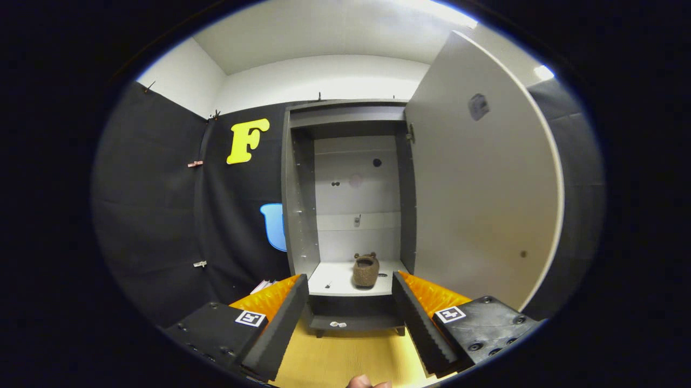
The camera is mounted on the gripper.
[request] Give me the depth of pixel [387, 135]. In millimetres, please.
[reply] 702
[request] How far is pixel [345, 279] from where the picture was taken in millimetres?
[reply] 520
[request] Pixel [340, 245] or pixel [295, 112], which one's closer?
[reply] pixel [295, 112]
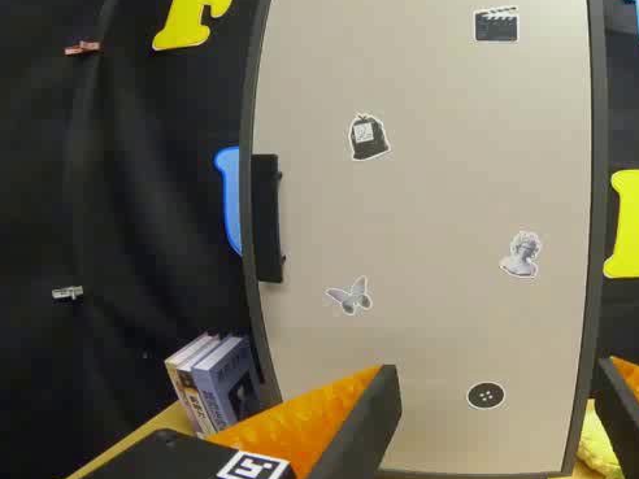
[request] Give me the depth of pixel [205, 429]. In millimetres, please.
[reply] 718
[request] How far is pixel [638, 36] from where the picture was taken in millimetres?
[reply] 720
[request] Pixel [298, 362] or pixel [140, 149], which one's closer?
[reply] pixel [298, 362]
